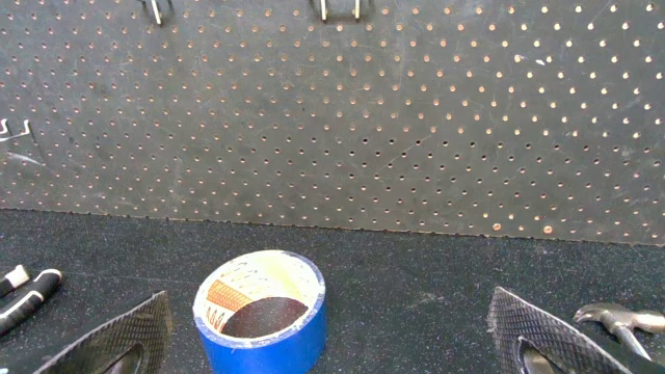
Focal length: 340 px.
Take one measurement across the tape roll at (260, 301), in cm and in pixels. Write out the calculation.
Actual size ≈ 8.8 cm
Opposite edges: (193, 312), (324, 312)
Size in pixels = 324 − 193 = 131 px
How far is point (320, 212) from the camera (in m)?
0.374
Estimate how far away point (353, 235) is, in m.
0.369
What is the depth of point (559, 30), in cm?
27.3
